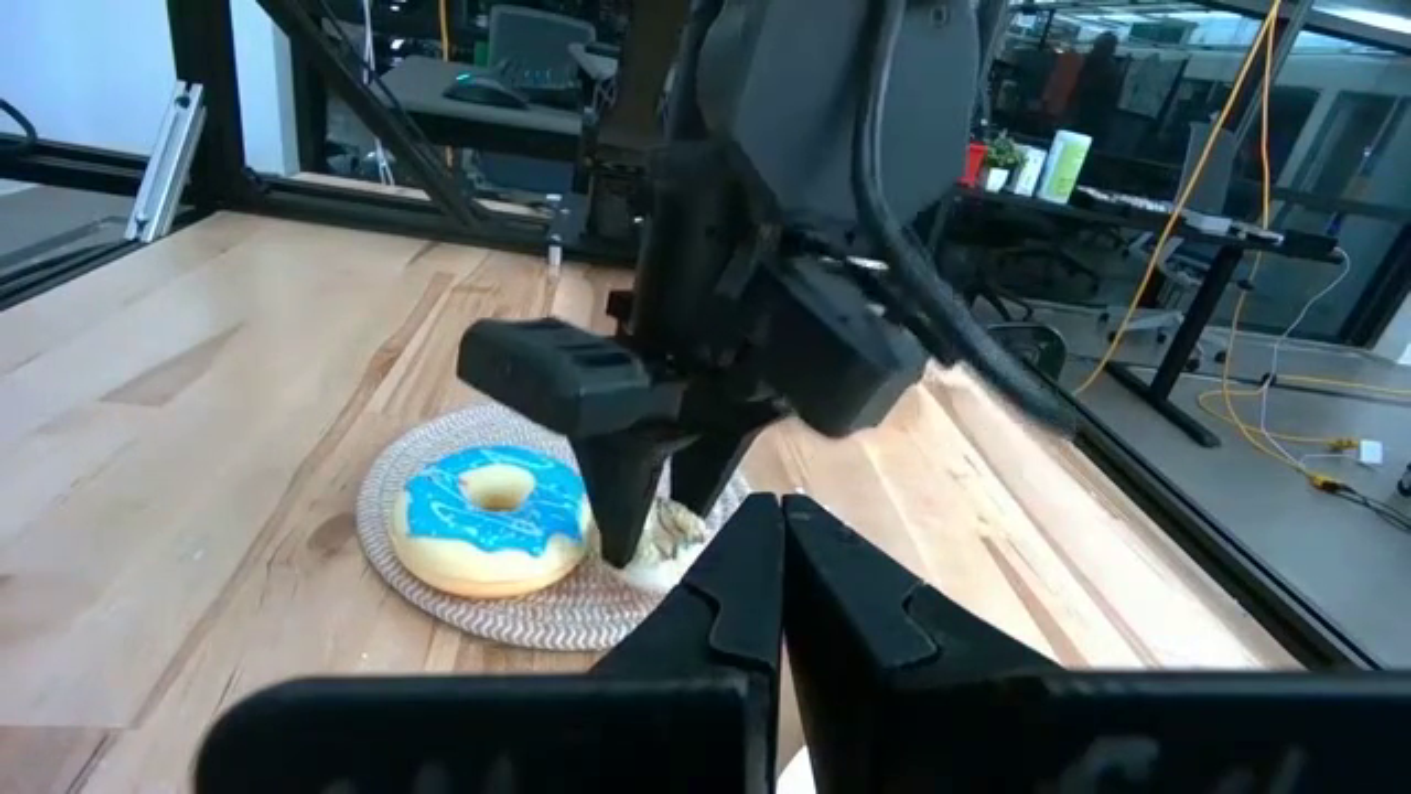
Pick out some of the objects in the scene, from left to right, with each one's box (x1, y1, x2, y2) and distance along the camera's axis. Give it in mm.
1. round woven placemat: [357, 401, 747, 651]; 304 mm
2. black desk: [381, 55, 582, 161]; 1173 mm
3. small potted plant: [983, 132, 1023, 192]; 2264 mm

